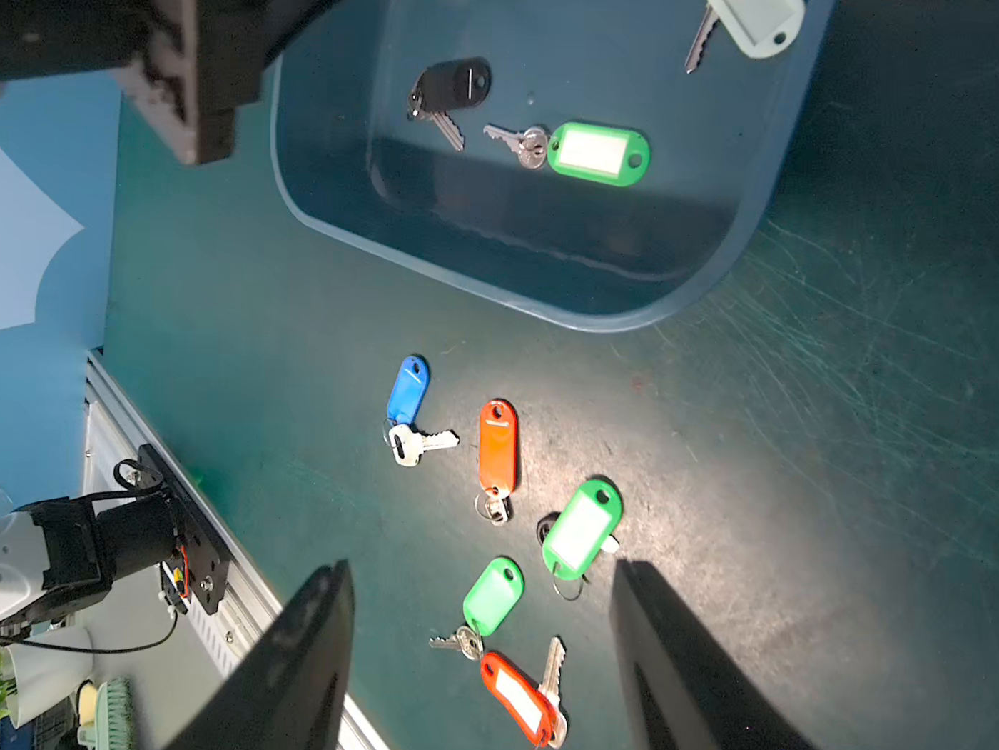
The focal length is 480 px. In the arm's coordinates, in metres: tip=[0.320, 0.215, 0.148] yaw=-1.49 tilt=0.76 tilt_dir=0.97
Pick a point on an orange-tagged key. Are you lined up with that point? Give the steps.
Orange-tagged key: pixel (499, 447)
Going straight down, the gripper lands at: (673, 457)
Offset right in the image ≈ -0.088 m
Offset up in the image ≈ -0.009 m, after correcting for the viewing angle (in raw pixels, the point is above the landing spot)
Image right, in the arm's axes = (cos(yaw), sin(yaw)) = (cos(-1.49), sin(-1.49)) = (0.081, -0.997)
Image up, in the arm's axes = (-sin(yaw), cos(yaw)) = (0.997, 0.081)
Move = offset right × image right + offset up × image up = -0.088 × (0.081, -0.997) + (-0.009) × (0.997, 0.081) = (-0.016, 0.087) m
New position = tip + move = (0.320, 0.215) + (-0.016, 0.087) = (0.304, 0.302) m
Length of the move = √((-0.016)² + 0.087²) = 0.088 m
Lined up (within 0.02 m)? 0.088 ≥ 0.02, so no
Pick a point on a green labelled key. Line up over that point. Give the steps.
Green labelled key: pixel (581, 528)
Going straight down, the gripper lands at: (673, 457)
Offset right in the image ≈ -0.040 m
Offset up in the image ≈ -0.037 m
Image right, in the arm's axes = (cos(yaw), sin(yaw)) = (cos(-1.49), sin(-1.49)) = (0.081, -0.997)
Image up, in the arm's axes = (-sin(yaw), cos(yaw)) = (0.997, 0.081)
Move = offset right × image right + offset up × image up = -0.040 × (0.081, -0.997) + (-0.037) × (0.997, 0.081) = (-0.040, 0.037) m
New position = tip + move = (0.320, 0.215) + (-0.040, 0.037) = (0.280, 0.252) m
Length of the move = √((-0.040)² + 0.037²) = 0.054 m
Lined up before the move (within 0.02 m)? 0.054 ≥ 0.02, so no
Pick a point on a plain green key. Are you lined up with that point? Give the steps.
Plain green key: pixel (493, 596)
Going straight down, the gripper lands at: (673, 457)
Offset right in the image ≈ -0.093 m
Offset up in the image ≈ -0.088 m
Image right, in the arm's axes = (cos(yaw), sin(yaw)) = (cos(-1.49), sin(-1.49)) = (0.081, -0.997)
Image up, in the arm's axes = (-sin(yaw), cos(yaw)) = (0.997, 0.081)
Move = offset right × image right + offset up × image up = -0.093 × (0.081, -0.997) + (-0.088) × (0.997, 0.081) = (-0.095, 0.086) m
New position = tip + move = (0.320, 0.215) + (-0.095, 0.086) = (0.225, 0.301) m
Length of the move = √((-0.095)² + 0.086²) = 0.128 m
Lined up (within 0.02 m)? 0.128 ≥ 0.02, so no
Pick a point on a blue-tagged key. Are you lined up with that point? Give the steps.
Blue-tagged key: pixel (407, 392)
Going straight down, the gripper lands at: (673, 457)
Offset right in the image ≈ -0.155 m
Offset up in the image ≈ 0.014 m
Image right, in the arm's axes = (cos(yaw), sin(yaw)) = (cos(-1.49), sin(-1.49)) = (0.081, -0.997)
Image up, in the arm's axes = (-sin(yaw), cos(yaw)) = (0.997, 0.081)
Move = offset right × image right + offset up × image up = -0.155 × (0.081, -0.997) + 0.014 × (0.997, 0.081) = (0.001, 0.156) m
New position = tip + move = (0.320, 0.215) + (0.001, 0.156) = (0.321, 0.371) m
Length of the move = √(0.001² + 0.156²) = 0.156 m
Lined up (within 0.02 m)? 0.156 ≥ 0.02, so no
